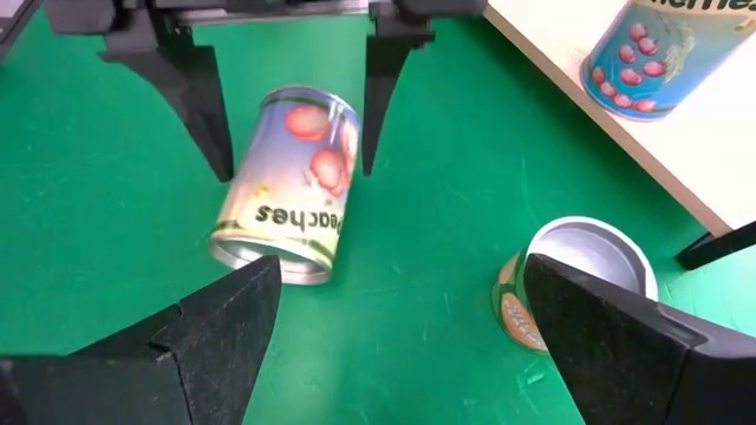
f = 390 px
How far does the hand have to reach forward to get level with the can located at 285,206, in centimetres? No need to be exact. around 9 cm
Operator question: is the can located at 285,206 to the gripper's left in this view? yes
